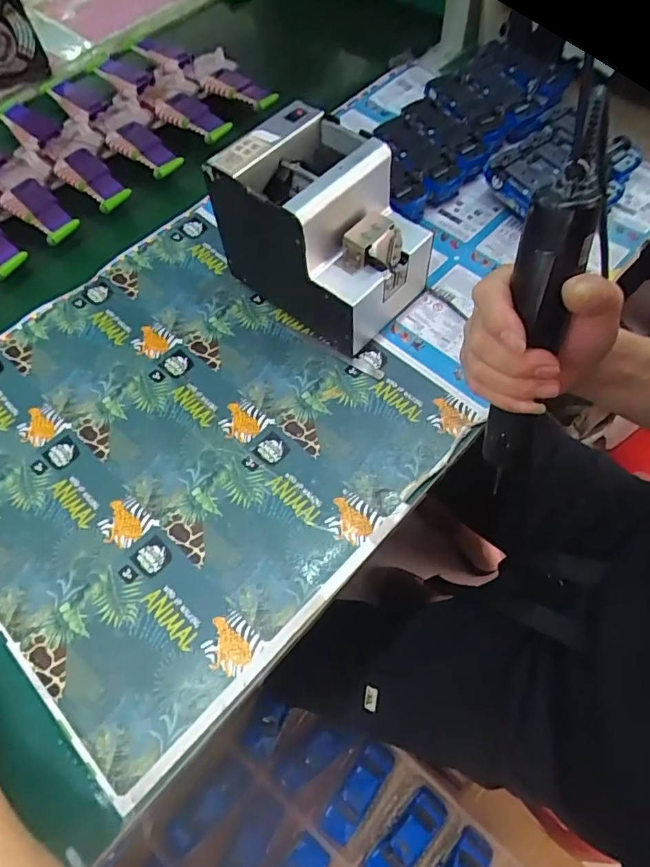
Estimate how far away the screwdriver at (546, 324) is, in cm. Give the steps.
Edge pixels: (586, 164), (493, 493)
Real size across the view ~ 22.0 cm
Size in pixels = sqrt((586 - 493)**2 + (493 - 164)**2) = 342 px
Focal length ~ 520 px
Distance from the camera = focal length * real size / size in pixels = 520 * 22.0 / 342 = 33.5 cm
